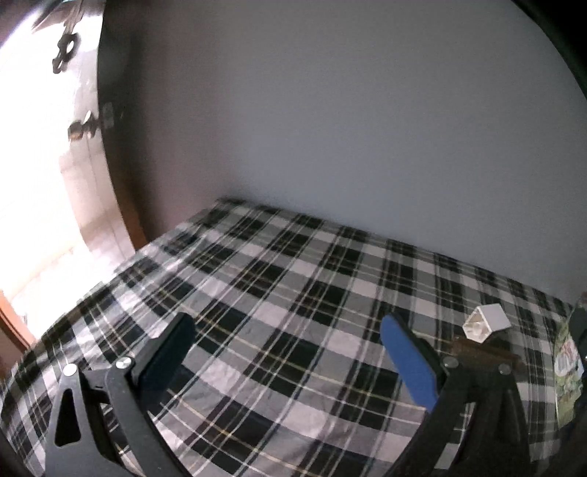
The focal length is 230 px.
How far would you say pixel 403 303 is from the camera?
19.6 centimetres

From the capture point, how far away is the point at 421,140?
207 mm

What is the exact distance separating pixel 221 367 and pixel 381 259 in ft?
0.684

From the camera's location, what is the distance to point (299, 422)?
113 mm

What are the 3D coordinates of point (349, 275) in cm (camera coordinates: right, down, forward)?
(6.6, 2.6, 23.0)

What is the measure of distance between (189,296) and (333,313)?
0.451 feet

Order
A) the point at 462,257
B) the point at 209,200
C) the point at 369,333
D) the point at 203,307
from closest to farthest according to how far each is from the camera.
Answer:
the point at 369,333, the point at 203,307, the point at 462,257, the point at 209,200

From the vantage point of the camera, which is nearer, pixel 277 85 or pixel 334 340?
pixel 334 340

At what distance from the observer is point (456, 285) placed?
21.0cm

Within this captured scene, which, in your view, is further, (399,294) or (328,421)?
(399,294)

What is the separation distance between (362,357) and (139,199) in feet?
2.375

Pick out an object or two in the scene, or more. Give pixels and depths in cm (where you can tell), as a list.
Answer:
- cube [486,323]
- knob [79,130]
- checked cloth [279,294]: 20.9 cm

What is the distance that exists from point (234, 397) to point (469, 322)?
0.214m

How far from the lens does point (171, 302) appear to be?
0.195 metres

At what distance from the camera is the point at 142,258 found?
0.251 m

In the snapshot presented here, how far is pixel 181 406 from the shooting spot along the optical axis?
0.380 ft

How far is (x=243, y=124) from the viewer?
12.12 inches

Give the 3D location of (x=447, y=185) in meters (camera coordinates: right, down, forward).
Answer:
(0.199, -0.081, 0.216)
